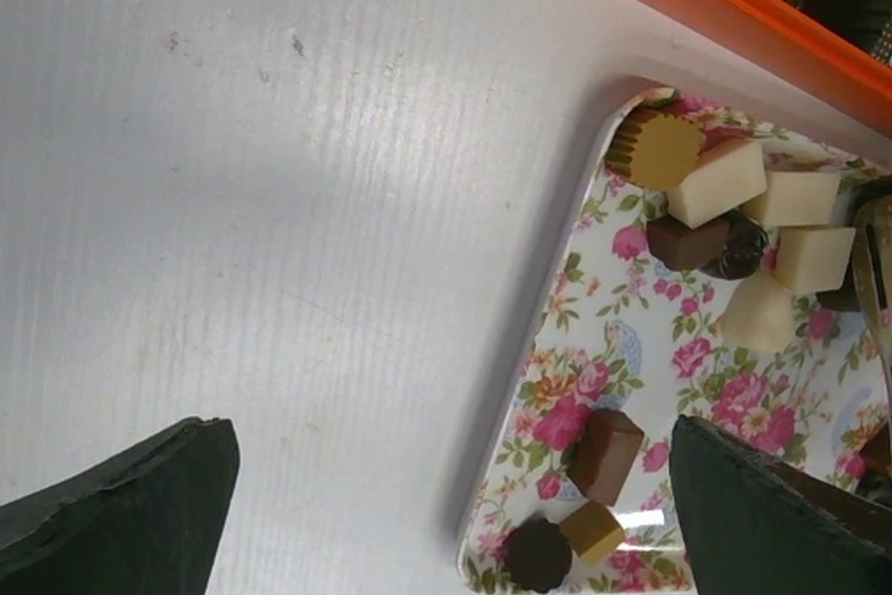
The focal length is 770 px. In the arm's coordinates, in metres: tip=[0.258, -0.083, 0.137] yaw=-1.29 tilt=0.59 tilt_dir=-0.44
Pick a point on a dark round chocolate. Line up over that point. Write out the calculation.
Dark round chocolate: at (539, 553)
Spot straight below the gripper: (305, 244)
Gap right in the picture ≈ 0.083 m
Gap up in the picture ≈ -0.143 m
Picture right, in the arm's axes = (cos(yaw), sin(yaw)) = (cos(-1.29), sin(-1.29)) = (0.277, -0.961)
Picture up, in the arm's axes = (-sin(yaw), cos(yaw)) = (0.961, 0.277)
Move = gap right × picture right + gap up × picture up = 0.083 × (0.277, -0.961) + (-0.143) × (0.961, 0.277) = (-0.114, -0.119) m
Goal = tip + move = (0.258, -0.083) + (-0.114, -0.119) = (0.144, -0.202) m
Length of the move = √((-0.114)² + (-0.119)²) = 0.165 m
Lined up before the move (within 0.02 m)? 0.165 ≥ 0.02, so no
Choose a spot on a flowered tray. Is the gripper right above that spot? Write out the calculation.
Flowered tray: at (627, 351)
Spot straight below the gripper: (305, 244)
Gap right in the picture ≈ 0.127 m
Gap up in the picture ≈ -0.062 m
Picture right, in the arm's axes = (cos(yaw), sin(yaw)) = (cos(-1.29), sin(-1.29)) = (0.277, -0.961)
Picture up, in the arm's axes = (-sin(yaw), cos(yaw)) = (0.961, 0.277)
Move = gap right × picture right + gap up × picture up = 0.127 × (0.277, -0.961) + (-0.062) × (0.961, 0.277) = (-0.024, -0.139) m
Goal = tip + move = (0.258, -0.083) + (-0.024, -0.139) = (0.234, -0.222) m
Length of the move = √((-0.024)² + (-0.139)²) = 0.141 m
Lined up (within 0.02 m)? 0.141 ≥ 0.02, so no
